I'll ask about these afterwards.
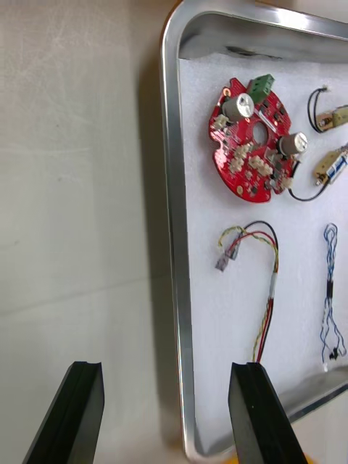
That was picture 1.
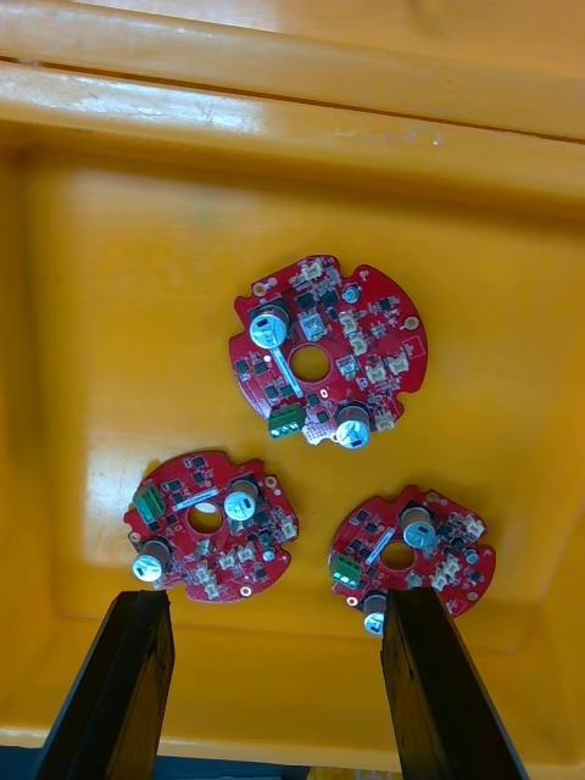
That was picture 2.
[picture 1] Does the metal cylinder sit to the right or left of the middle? Right.
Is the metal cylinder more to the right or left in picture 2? Left.
